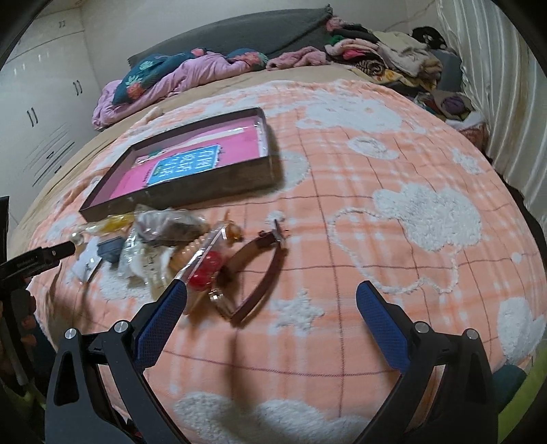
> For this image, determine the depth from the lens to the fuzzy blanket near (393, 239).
164 mm
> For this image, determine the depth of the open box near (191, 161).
313 mm
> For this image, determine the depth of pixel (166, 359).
128 mm
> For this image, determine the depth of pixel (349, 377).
104 mm
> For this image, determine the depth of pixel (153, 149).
392 mm
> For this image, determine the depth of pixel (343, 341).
121 mm
